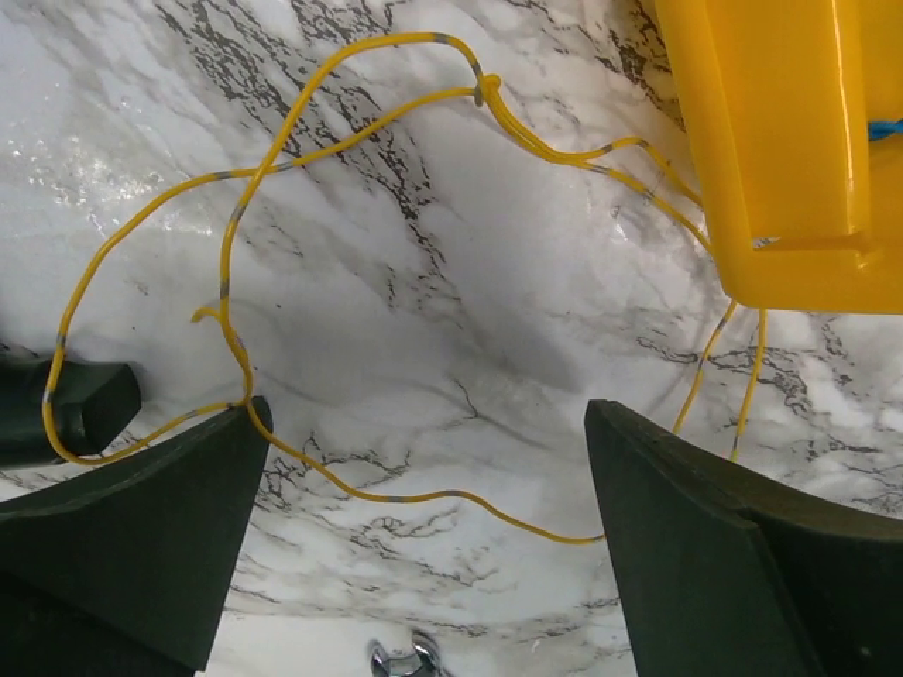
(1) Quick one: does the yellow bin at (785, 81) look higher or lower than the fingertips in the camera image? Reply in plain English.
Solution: The yellow bin at (785, 81) is higher in the camera image.
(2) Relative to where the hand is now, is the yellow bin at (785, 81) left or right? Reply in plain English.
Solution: Compared with the jaws, the yellow bin at (785, 81) is off to the right.
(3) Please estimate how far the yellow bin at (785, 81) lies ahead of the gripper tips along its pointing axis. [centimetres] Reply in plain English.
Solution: Along the tool axis, the yellow bin at (785, 81) sits beyond the tool tip by 1 cm.
